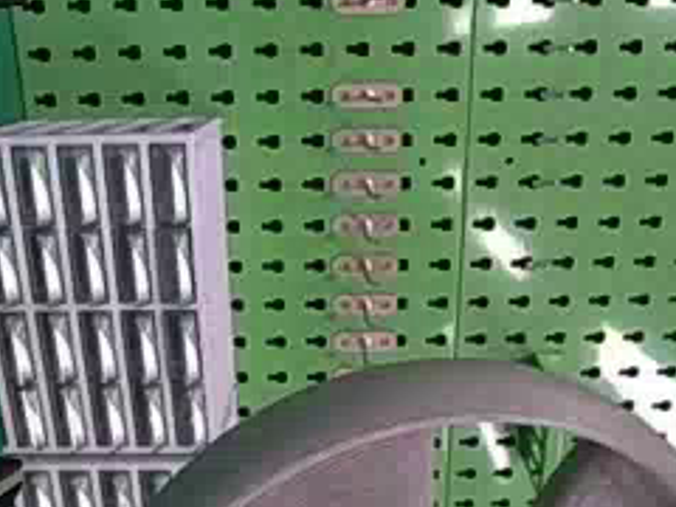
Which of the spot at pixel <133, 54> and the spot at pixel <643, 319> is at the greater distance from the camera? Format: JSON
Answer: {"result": "spot at pixel <643, 319>"}
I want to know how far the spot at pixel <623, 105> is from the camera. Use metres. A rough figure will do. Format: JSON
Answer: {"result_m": 0.68}
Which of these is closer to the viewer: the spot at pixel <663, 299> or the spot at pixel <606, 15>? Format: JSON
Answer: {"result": "spot at pixel <606, 15>"}
